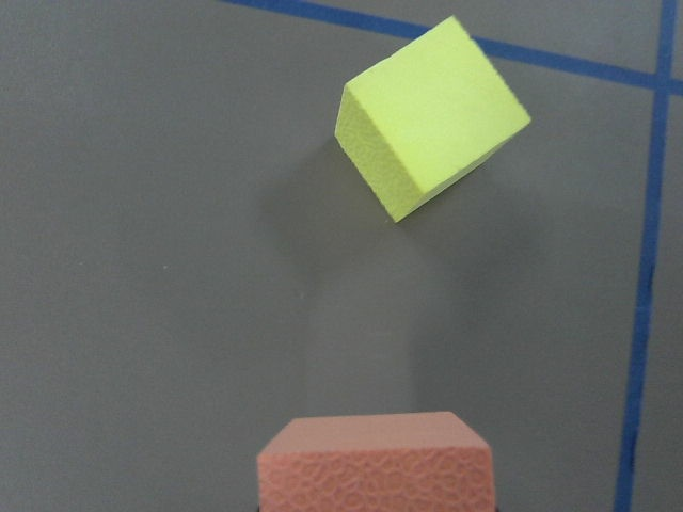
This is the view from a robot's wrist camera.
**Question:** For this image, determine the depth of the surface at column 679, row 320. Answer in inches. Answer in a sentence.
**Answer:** The estimated depth of the surface at column 679, row 320 from the camera is 11.9 in.

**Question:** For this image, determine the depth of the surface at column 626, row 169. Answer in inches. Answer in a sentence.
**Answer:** The estimated depth of the surface at column 626, row 169 from the camera is 12.1 in.

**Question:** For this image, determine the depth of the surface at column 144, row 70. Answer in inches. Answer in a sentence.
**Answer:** The estimated depth of the surface at column 144, row 70 from the camera is 10.9 in.

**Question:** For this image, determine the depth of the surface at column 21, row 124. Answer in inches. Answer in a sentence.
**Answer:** The estimated depth of the surface at column 21, row 124 from the camera is 10.5 in.

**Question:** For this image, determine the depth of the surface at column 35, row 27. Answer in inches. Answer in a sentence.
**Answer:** The estimated depth of the surface at column 35, row 27 from the camera is 10.7 in.

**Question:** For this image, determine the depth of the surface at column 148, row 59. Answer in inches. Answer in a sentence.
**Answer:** The estimated depth of the surface at column 148, row 59 from the camera is 10.9 in.

